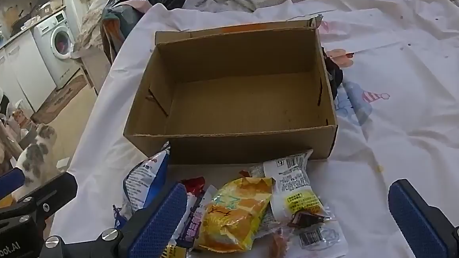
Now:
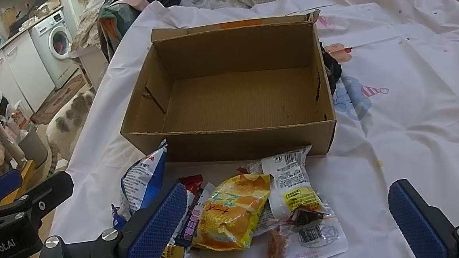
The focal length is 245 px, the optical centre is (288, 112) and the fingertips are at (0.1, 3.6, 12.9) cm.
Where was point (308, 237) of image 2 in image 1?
[309, 241]
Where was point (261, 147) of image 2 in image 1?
[263, 151]
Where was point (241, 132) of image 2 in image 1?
[243, 136]
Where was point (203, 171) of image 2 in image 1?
[205, 173]
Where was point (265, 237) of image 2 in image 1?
[267, 239]
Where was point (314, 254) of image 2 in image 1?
[314, 257]
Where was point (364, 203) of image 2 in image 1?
[364, 207]
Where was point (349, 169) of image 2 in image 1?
[349, 174]
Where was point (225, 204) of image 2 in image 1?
[227, 206]
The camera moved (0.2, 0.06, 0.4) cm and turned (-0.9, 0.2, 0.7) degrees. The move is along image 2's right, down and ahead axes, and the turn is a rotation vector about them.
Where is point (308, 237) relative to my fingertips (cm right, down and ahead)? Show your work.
In image 1: (309, 241)
Lens distortion: too large to triangulate
Depth by eye ≈ 23.8 cm
Right of the camera ≈ 2.2 cm
Down from the camera ≈ 13.5 cm
Offset = (right, down, depth) − fingertips = (2.2, 13.5, 23.8) − (0.1, 3.6, 12.9) = (2.1, 9.9, 10.9) cm
Is that point where the fingertips would close? no
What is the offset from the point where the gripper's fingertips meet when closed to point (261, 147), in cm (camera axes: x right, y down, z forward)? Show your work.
In image 1: (263, 151)
Lens distortion: small
With the camera's turn undone = (263, 151) rotated by (0.9, -0.2, -0.7) degrees = (263, 147)
Shift in x = 263 − 261 = 2 px, too small to triangulate
Depth by eye ≈ 30.4 cm
Right of the camera = (x − centre x) × depth ÷ focal length = (261 − 288) × 30.4 ÷ 245 = -3.4 cm
Down from the camera = (y − centre y) × depth ÷ focal length = (147 − 112) × 30.4 ÷ 245 = 4.3 cm
Offset = (right, down, depth) − fingertips = (-3.4, 4.3, 30.4) − (0.1, 3.6, 12.9) = (-3.5, 0.7, 17.5) cm
Is that point where the fingertips would close? no
